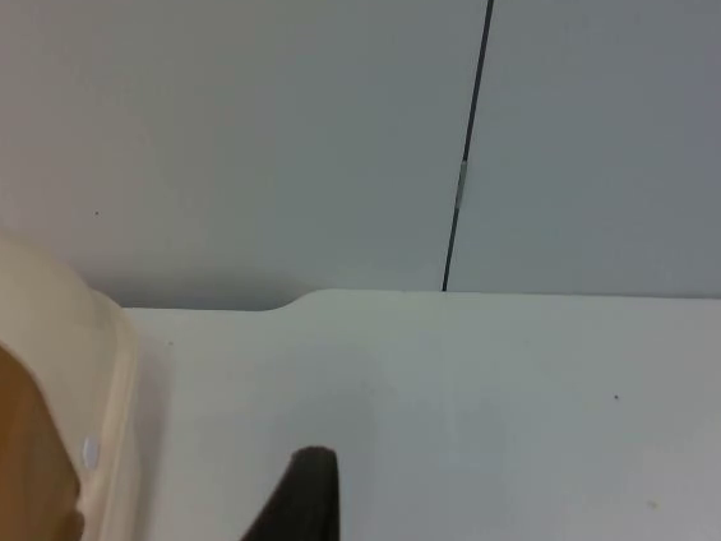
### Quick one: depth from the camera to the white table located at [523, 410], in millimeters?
610 millimeters or so.

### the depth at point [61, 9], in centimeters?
50.7 centimeters or so.

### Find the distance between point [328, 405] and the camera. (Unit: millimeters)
Looks like 609 millimeters.

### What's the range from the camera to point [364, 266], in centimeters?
The depth is 68.2 centimeters.

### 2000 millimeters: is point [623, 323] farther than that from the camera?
Nope

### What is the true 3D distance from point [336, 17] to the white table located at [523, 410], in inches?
About 12.8 inches apart.

